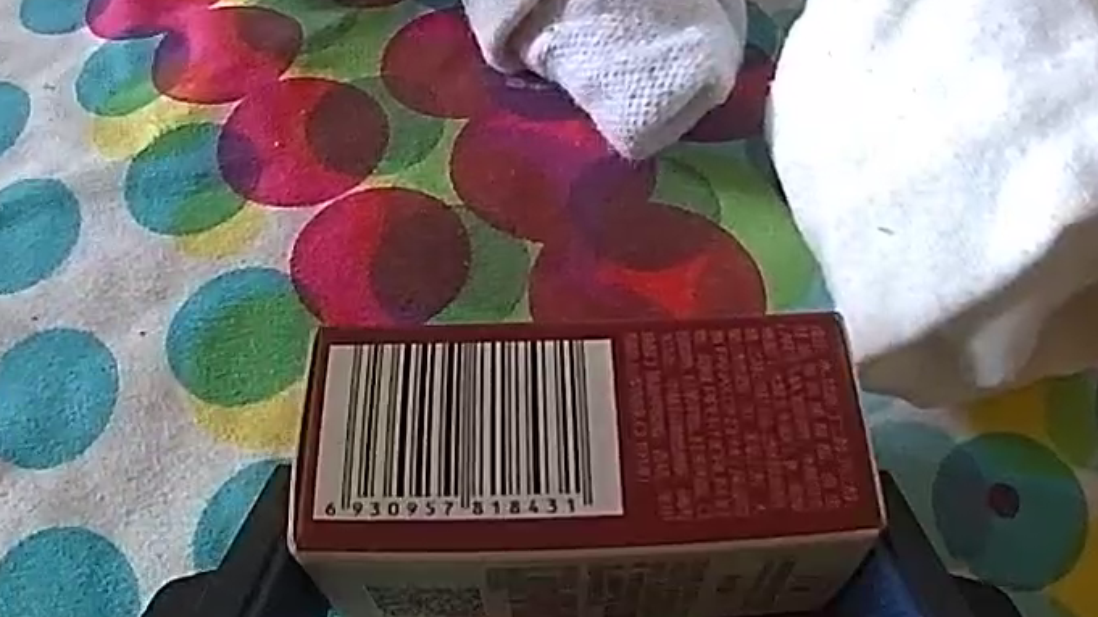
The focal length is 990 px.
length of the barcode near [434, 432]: 31 mm
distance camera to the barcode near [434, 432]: 102 mm
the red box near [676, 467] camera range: 100 mm
